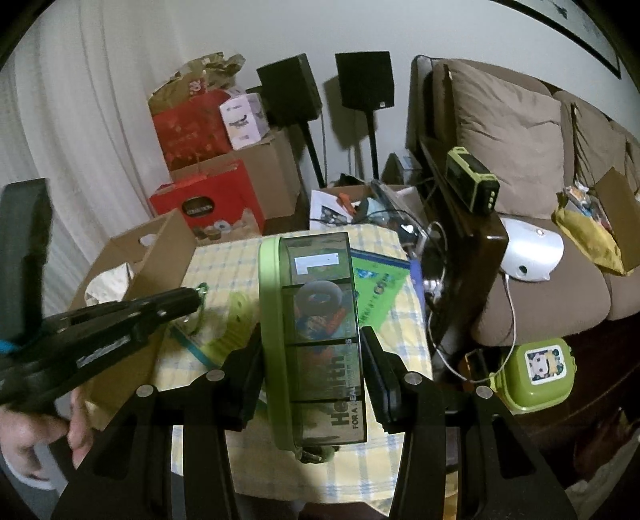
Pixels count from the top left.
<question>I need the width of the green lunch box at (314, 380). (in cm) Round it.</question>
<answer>Approximately 4 cm.</answer>
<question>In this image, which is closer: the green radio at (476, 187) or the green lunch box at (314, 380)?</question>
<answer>The green lunch box.</answer>
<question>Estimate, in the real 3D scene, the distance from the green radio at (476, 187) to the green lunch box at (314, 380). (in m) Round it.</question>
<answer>Approximately 0.45 m.</answer>
